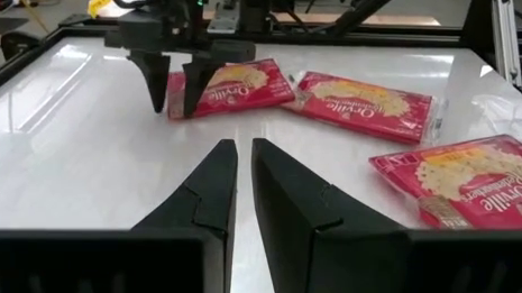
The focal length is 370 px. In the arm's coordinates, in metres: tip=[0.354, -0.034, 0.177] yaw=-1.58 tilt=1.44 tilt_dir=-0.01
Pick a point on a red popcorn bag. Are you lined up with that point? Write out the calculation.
Red popcorn bag: at (483, 184)
Where the gripper would land if lowered straight down: below the image
Error right in the image ≈ 0.226 m
Error up in the image ≈ 0.158 m
Image right, in the arm's axes = (cos(yaw), sin(yaw)) = (cos(-1.58), sin(-1.58)) = (-0.009, -1.000)
Image up, in the arm's axes = (-sin(yaw), cos(yaw)) = (1.000, -0.009)
Move = error right * image right + error up * image up = 0.226 * (-0.009, -1.000) + 0.158 * (1.000, -0.009) = (0.156, -0.227) m
Target = tip + move = (0.354, -0.034) + (0.156, -0.227) = (0.510, -0.261) m
Distance to move = sqrt(0.156^2 + (-0.227)^2) = 0.275 m
Lined up (within 0.02 m)? 0.275 >= 0.02, so no
